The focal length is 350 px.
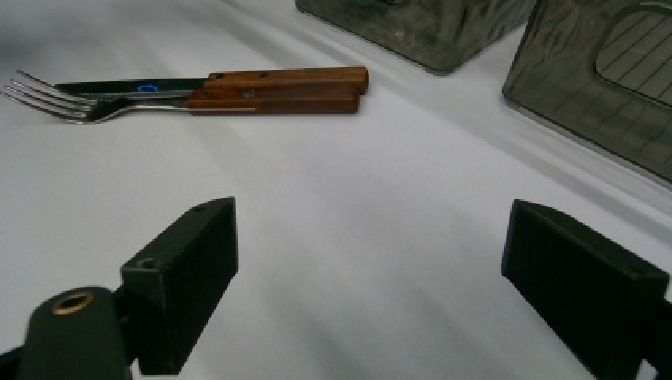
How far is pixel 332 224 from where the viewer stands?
0.485ft

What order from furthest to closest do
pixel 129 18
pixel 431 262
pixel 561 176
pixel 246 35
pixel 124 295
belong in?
1. pixel 129 18
2. pixel 246 35
3. pixel 561 176
4. pixel 431 262
5. pixel 124 295

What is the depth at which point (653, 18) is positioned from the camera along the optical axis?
124mm

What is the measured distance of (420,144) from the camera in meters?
0.174

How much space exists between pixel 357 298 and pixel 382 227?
3.3 centimetres

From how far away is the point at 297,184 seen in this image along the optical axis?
163mm

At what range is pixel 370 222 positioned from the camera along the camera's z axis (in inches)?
5.80

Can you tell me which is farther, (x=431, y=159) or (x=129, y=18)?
(x=129, y=18)

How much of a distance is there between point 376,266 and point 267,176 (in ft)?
0.229

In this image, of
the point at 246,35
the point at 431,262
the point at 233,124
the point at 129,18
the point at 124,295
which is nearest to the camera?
the point at 124,295

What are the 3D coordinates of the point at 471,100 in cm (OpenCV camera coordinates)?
(7.6, -5.0, 19.2)

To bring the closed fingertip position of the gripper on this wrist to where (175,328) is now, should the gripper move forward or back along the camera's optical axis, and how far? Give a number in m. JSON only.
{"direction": "back", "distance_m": 0.048}

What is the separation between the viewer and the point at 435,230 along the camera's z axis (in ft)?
0.467

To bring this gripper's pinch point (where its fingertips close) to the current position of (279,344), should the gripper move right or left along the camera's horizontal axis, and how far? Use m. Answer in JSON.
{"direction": "left", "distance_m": 0.028}

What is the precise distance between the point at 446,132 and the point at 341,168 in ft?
0.192

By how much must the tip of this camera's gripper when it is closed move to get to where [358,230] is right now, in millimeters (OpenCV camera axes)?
(1, 10, 33)

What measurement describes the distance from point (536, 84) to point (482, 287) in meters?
0.108

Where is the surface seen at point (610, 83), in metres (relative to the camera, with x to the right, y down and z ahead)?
(0.116, -0.045, 0.144)

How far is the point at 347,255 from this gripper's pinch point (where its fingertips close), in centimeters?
3.3

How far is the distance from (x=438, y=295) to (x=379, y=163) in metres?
0.068

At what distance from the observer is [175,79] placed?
0.214m

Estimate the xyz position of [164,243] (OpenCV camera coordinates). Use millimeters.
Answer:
(-35, 11, 70)

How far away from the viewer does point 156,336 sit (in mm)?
63

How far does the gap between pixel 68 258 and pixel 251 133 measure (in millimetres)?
100

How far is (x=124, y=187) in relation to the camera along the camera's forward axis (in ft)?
0.556

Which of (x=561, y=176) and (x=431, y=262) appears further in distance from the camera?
(x=561, y=176)

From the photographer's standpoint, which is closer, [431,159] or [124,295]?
[124,295]
